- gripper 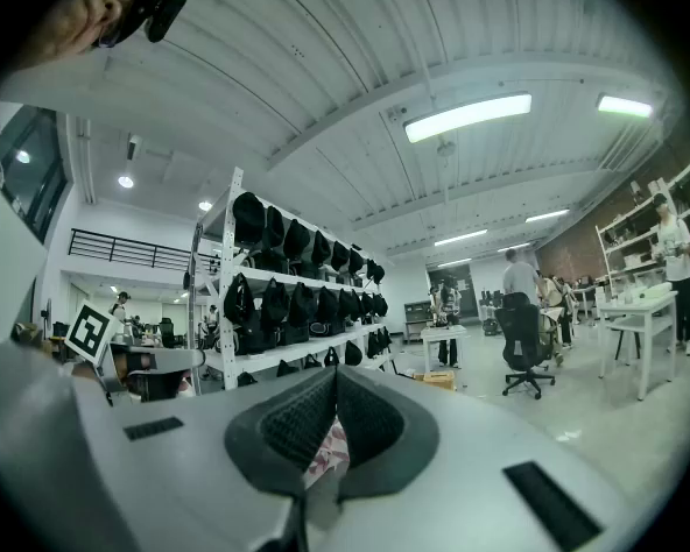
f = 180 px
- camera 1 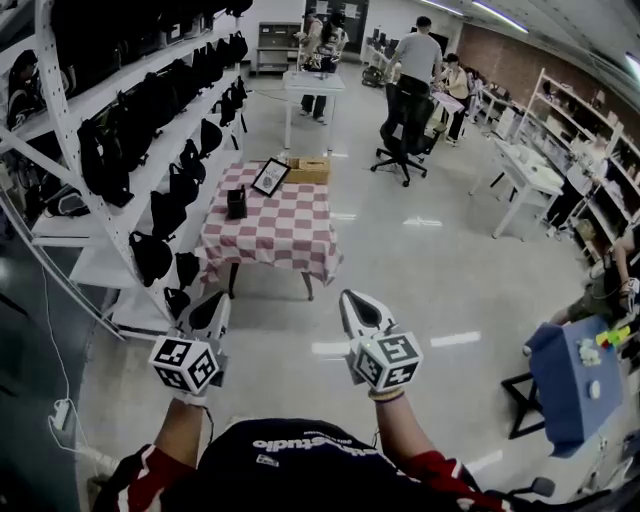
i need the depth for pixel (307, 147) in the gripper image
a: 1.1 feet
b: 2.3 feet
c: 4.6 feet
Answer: c
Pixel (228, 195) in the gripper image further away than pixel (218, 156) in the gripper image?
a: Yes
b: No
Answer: b
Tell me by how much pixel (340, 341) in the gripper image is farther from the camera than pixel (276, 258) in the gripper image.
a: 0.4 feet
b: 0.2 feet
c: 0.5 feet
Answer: c
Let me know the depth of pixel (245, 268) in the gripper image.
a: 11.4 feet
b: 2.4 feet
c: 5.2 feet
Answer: b
